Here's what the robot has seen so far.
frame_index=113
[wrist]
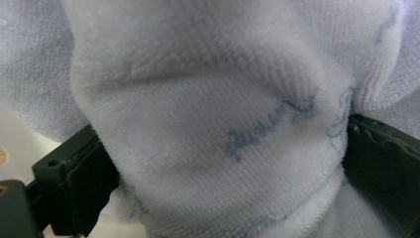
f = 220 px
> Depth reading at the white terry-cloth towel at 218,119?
approximately 2.5 in
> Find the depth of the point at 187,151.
approximately 2.6 in
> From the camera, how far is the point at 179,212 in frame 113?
approximately 2.8 in
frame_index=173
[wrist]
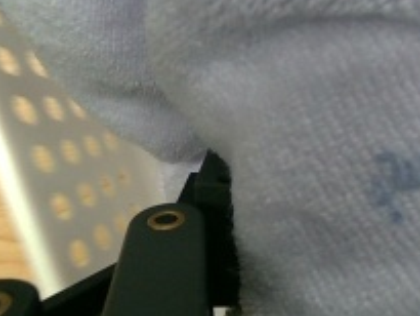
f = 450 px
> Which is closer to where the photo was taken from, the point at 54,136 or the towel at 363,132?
the towel at 363,132
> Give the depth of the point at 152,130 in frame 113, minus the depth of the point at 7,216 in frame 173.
-6.1 in
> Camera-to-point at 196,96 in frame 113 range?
approximately 2.4 in
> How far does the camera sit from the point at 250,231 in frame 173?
approximately 2.9 in
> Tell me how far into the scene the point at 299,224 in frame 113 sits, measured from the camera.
approximately 3.0 in
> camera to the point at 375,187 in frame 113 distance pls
approximately 2.9 in
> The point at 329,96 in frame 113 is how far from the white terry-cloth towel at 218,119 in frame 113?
approximately 1.4 in
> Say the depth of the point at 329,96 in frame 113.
approximately 2.6 in
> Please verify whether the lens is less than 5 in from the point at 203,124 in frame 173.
yes
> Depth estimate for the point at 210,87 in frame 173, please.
approximately 2.7 in
